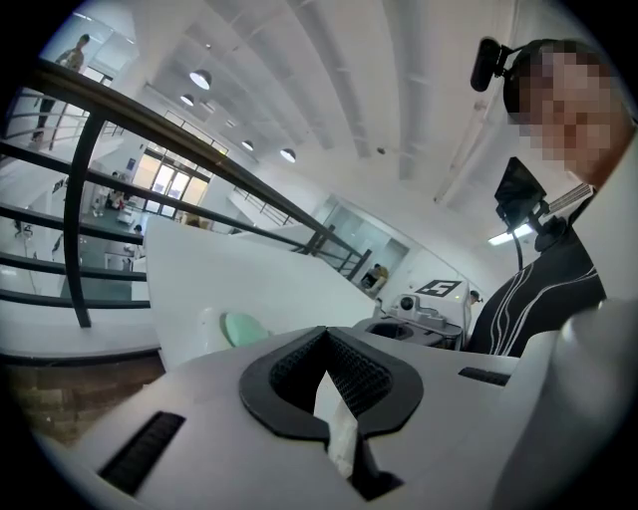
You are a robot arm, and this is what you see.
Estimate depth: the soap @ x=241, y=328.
roughly 15.9 centimeters
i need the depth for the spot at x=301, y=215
roughly 100.1 centimeters
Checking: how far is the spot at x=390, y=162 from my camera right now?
roughly 369.2 centimeters
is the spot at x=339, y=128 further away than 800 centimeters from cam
no
